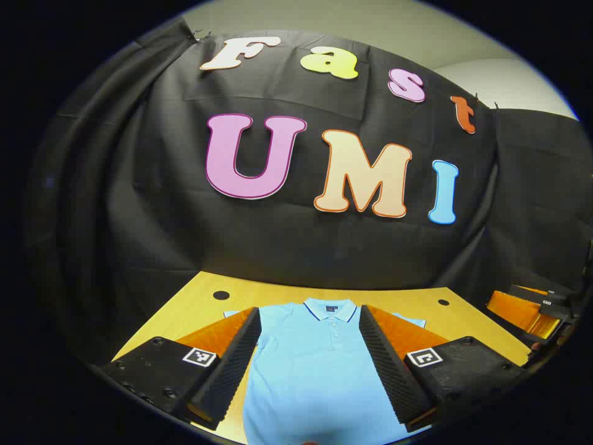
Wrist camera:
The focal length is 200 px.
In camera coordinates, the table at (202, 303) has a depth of 0.478 meters.
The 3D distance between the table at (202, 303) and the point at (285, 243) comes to 0.334 meters.
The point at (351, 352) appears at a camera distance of 0.343 meters.
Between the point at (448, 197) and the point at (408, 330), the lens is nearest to the point at (408, 330).
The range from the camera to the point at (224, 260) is 0.638 meters.
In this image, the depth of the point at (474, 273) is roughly 0.650 meters.
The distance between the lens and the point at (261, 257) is 0.634 meters.
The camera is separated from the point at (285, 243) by 0.624 meters.
